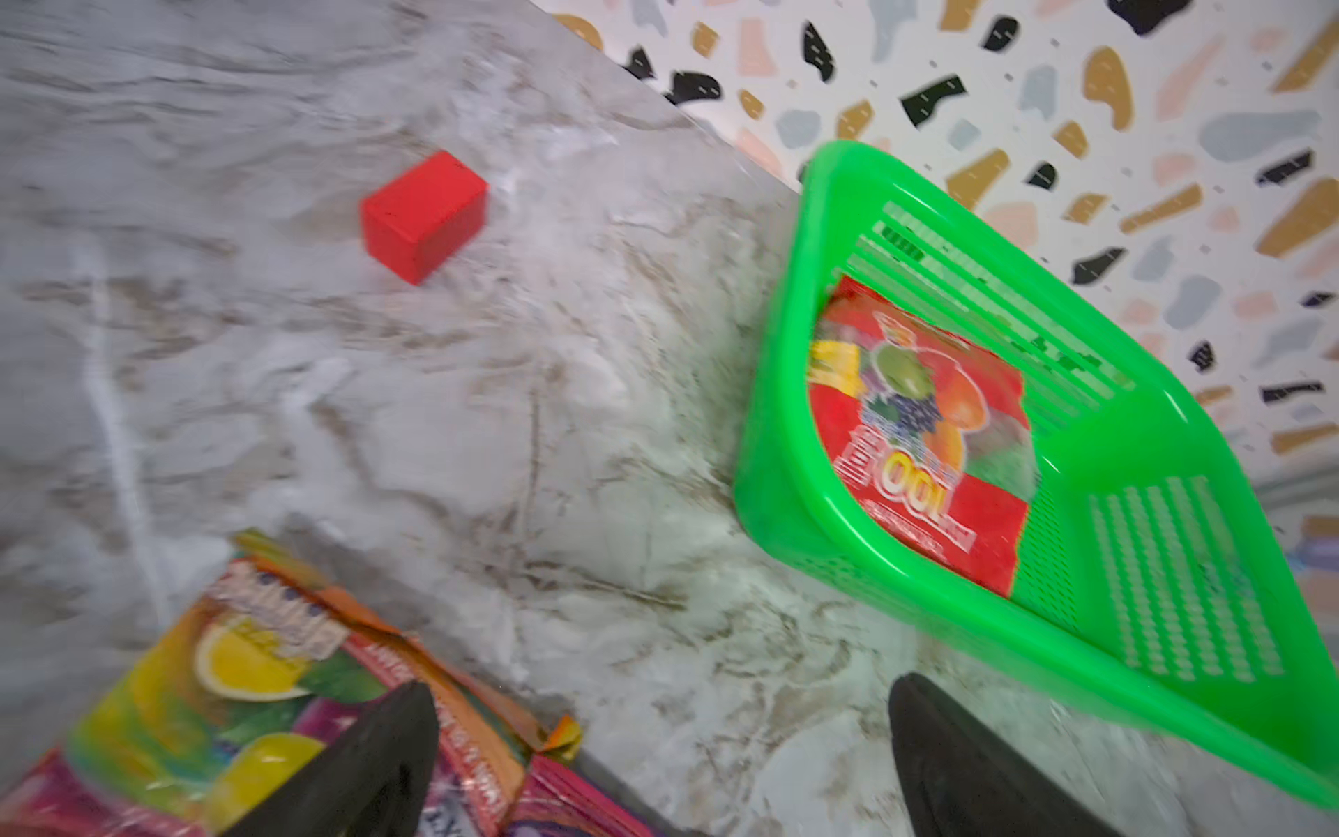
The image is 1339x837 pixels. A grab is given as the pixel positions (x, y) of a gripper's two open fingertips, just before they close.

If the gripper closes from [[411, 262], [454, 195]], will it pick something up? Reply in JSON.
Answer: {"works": false, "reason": "finger_hits_object"}

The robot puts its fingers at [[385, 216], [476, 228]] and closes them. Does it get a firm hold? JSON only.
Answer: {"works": false, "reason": "finger_hits_object"}

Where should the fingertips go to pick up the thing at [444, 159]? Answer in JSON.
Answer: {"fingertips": [[366, 180], [481, 287]]}

